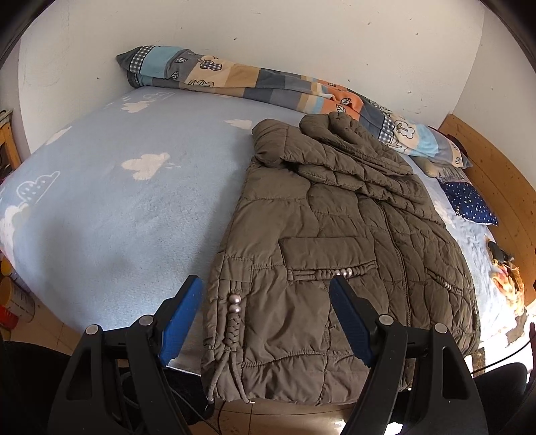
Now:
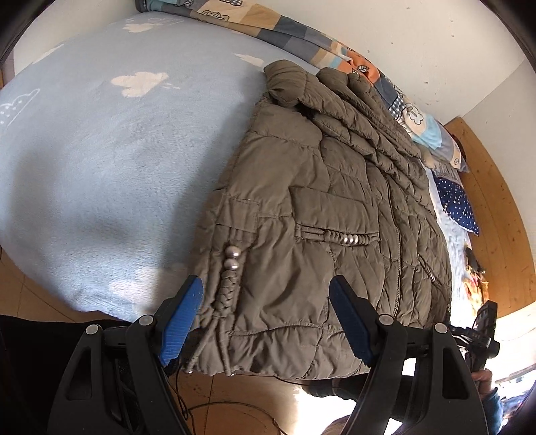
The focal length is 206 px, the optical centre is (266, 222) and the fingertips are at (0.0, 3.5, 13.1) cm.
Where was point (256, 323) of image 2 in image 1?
[262, 354]
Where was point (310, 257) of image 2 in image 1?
[303, 295]
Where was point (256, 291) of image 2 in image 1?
[257, 327]
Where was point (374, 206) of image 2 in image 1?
[368, 236]
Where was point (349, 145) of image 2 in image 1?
[337, 186]
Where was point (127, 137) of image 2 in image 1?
[143, 216]
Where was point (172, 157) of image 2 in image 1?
[181, 230]
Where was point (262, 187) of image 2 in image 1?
[253, 245]
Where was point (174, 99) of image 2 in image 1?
[177, 178]
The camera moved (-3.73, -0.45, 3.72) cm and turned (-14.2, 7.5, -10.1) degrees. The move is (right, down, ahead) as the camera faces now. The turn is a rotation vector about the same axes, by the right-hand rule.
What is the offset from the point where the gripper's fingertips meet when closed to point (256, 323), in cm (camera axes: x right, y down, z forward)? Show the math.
In image 1: (262, 354)
Lens distortion: too large to triangulate
Depth by eye ≈ 15.2 cm
Right of the camera ≈ -0.8 cm
Down from the camera ≈ 8.2 cm
Offset = (right, down, depth) − fingertips = (-0.8, 8.2, 15.2) − (0.0, 3.5, 13.1) = (-0.8, 4.7, 2.1) cm
Between the fingers? no
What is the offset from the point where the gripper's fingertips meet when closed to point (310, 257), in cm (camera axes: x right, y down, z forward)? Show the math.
In image 1: (303, 295)
Lens distortion: small
Corrected for the turn = (303, 295) rotated by (14.2, -7.5, 10.1) degrees = (266, 243)
Shift in x = 266 − 310 = -44 px
Pixels from centre = 266 − 266 = 0 px
Depth = (focal length × move right − pixels from centre × move ahead) / shift = (206 × (-3.73) − 0 × 3.72) / (-44) = (-768.38 − 0) / (-44) = -768.38 / (-44) = 17.5 cm
Right of the camera ≈ 3.9 cm
Down from the camera ≈ 3.0 cm
Offset = (right, down, depth) − fingertips = (3.9, 3.0, 17.5) − (0.0, 3.5, 13.1) = (3.9, -0.5, 4.4) cm
Between the fingers? no
